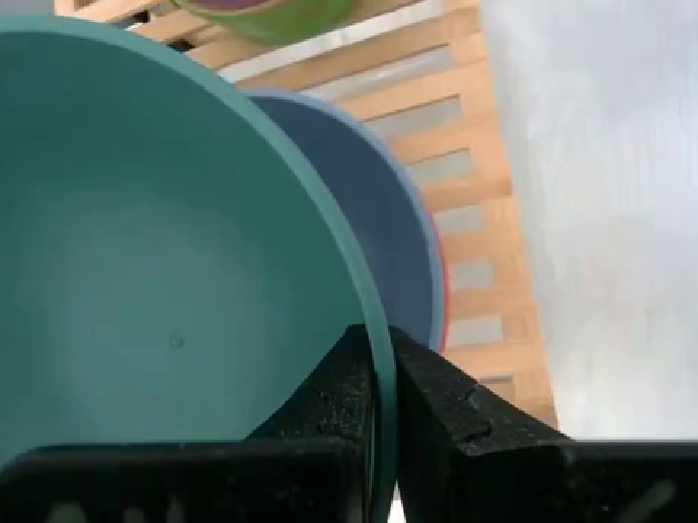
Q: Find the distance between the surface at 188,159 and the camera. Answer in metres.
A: about 0.117 metres
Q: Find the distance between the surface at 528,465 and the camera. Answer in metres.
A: about 0.042 metres
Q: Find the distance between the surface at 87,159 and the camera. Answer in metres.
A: about 0.123 metres
